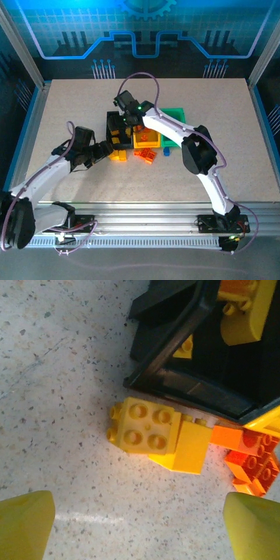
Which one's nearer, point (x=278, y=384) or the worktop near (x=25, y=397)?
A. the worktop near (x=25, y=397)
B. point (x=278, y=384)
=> A. the worktop near (x=25, y=397)
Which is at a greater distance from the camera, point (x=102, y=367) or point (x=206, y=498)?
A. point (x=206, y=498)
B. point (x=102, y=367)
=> A. point (x=206, y=498)
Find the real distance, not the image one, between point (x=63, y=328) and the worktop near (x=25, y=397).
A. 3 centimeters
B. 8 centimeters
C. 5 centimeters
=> C. 5 centimeters
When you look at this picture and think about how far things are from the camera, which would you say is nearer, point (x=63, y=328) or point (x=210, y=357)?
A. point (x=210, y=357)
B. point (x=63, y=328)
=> B. point (x=63, y=328)
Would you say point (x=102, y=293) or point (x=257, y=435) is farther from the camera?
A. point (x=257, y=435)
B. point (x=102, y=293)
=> A. point (x=257, y=435)
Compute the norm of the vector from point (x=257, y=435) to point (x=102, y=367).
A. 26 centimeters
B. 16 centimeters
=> B. 16 centimeters
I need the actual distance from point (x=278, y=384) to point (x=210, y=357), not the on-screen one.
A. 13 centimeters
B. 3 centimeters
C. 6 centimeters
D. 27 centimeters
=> C. 6 centimeters
